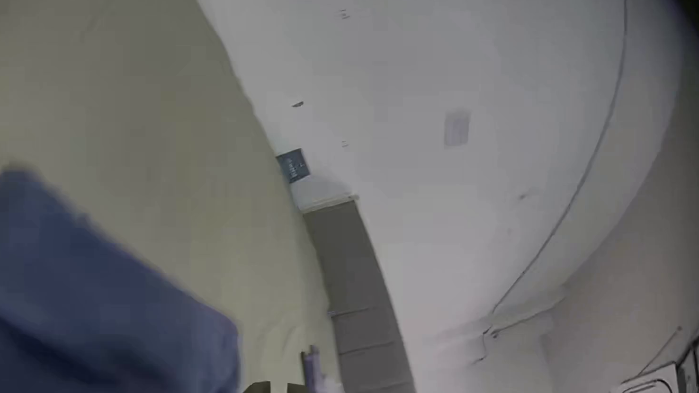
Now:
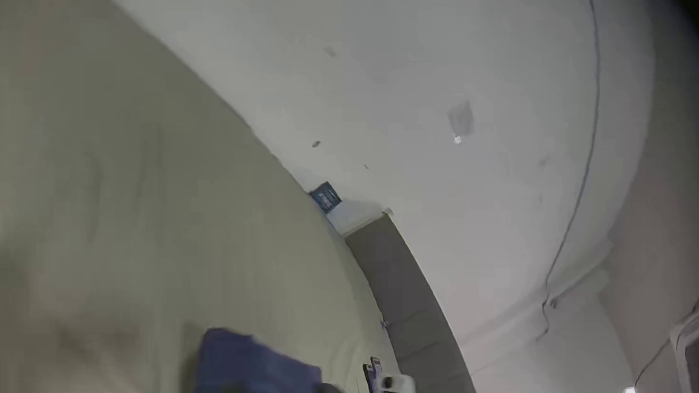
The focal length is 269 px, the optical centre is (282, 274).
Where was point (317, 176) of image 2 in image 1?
[288, 141]
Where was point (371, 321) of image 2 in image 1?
[317, 306]
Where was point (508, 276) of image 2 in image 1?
[456, 298]
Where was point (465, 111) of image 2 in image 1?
[463, 119]
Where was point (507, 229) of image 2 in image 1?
[469, 251]
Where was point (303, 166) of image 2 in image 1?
[278, 124]
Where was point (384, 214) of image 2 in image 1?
[351, 199]
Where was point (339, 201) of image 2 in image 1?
[307, 174]
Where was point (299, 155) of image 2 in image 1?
[277, 111]
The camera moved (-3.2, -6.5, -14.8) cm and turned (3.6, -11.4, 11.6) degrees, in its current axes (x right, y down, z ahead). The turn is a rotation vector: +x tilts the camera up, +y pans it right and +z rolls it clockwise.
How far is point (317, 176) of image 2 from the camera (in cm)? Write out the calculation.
Match in image 1: (288, 141)
Lens distortion: too large to triangulate
Depth ≈ 131.4 cm
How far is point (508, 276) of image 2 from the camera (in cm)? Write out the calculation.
Match in image 1: (456, 298)
Lens distortion: too large to triangulate
Depth ≈ 279.1 cm
